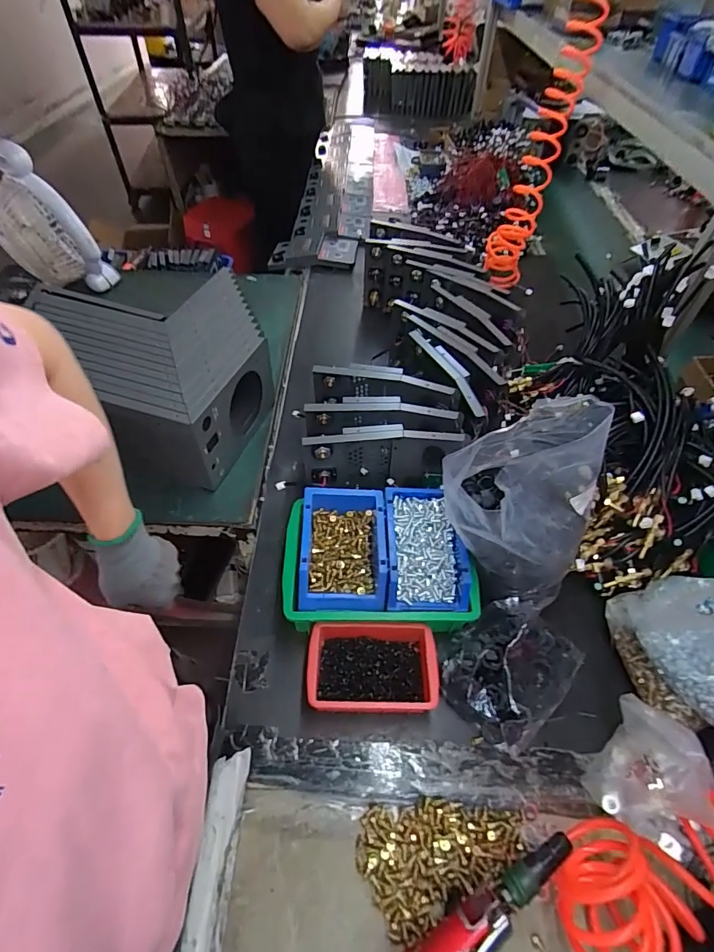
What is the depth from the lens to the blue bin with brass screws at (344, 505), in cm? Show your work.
Edges: (342, 488), (342, 610)
Physical span across the view: about 15.8 cm
Apparent span = 610 - 488 = 122 px
Focal length: about 440 px
Distance = focal length * physical span / apparent span = 440 * 15.8 / 122 = 57.0 cm
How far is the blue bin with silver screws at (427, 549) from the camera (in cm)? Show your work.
Edges: (427, 489), (427, 611)
Physical span across the view: about 15.9 cm
Apparent span = 611 - 489 = 122 px
Distance = focal length * physical span / apparent span = 440 * 15.9 / 122 = 57.3 cm
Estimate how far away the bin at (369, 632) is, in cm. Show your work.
Edges: (305, 667), (438, 667)
Physical span across the view: about 16.4 cm
Apparent span = 438 - 305 = 133 px
Distance = focal length * physical span / apparent span = 440 * 16.4 / 133 = 54.3 cm
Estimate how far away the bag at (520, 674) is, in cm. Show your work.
Edges: (539, 612), (453, 711)
Physical span across the view: about 16.4 cm
Apparent span = sqrt((539 - 453)^2 + (711 - 612)^2) = 131 px
Distance = focal length * physical span / apparent span = 440 * 16.4 / 131 = 55.1 cm
